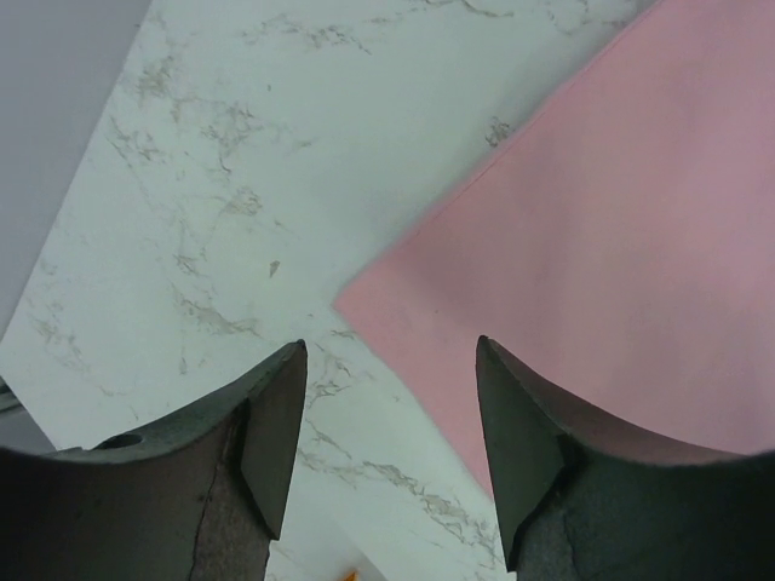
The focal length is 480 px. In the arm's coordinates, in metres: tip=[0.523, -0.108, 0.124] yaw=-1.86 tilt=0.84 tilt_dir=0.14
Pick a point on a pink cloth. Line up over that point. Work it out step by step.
Pink cloth: at (607, 248)
Spot straight below the gripper: (477, 303)
Offset right in the picture ≈ 0.059 m
Offset up in the picture ≈ 0.029 m
Picture right, in the arm's axes = (cos(yaw), sin(yaw)) = (cos(-1.86), sin(-1.86)) = (-0.285, -0.958)
Picture up, in the arm's axes = (-sin(yaw), cos(yaw)) = (0.958, -0.285)
Move = offset right × picture right + offset up × picture up = 0.059 × (-0.285, -0.958) + 0.029 × (0.958, -0.285) = (0.011, -0.065) m
Target = tip + move = (0.523, -0.108) + (0.011, -0.065) = (0.534, -0.173) m
Distance to move = √(0.011² + (-0.065)²) = 0.066 m
Lined up already (within 0.02 m)? 0.066 ≥ 0.02, so no
